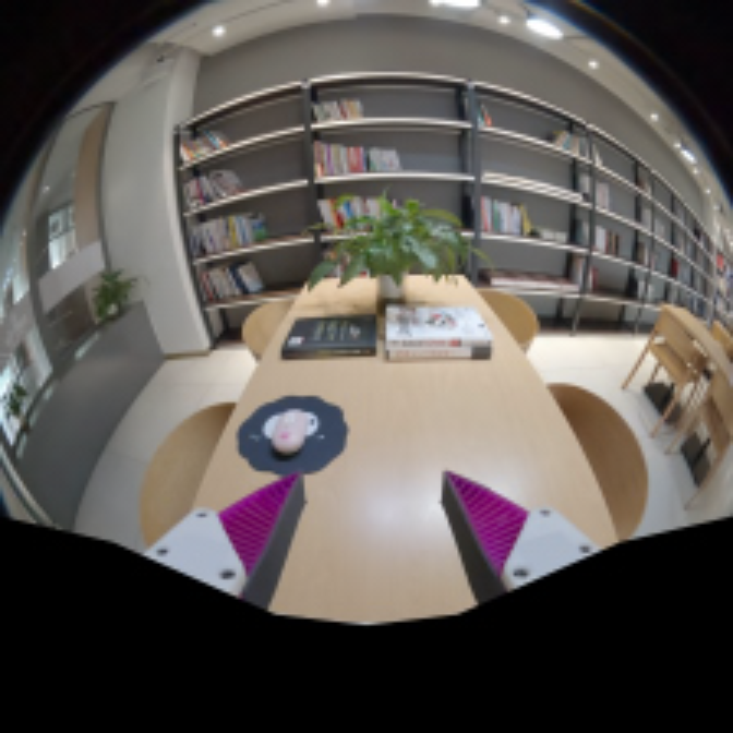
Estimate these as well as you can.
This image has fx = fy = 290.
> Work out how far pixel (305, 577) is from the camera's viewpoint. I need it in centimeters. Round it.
29 centimeters
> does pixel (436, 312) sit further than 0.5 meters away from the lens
Yes
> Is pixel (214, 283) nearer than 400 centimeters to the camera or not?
Yes
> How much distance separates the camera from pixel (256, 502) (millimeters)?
115 millimeters
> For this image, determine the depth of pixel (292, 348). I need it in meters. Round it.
0.72 meters
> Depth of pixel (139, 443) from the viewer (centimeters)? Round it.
144 centimeters
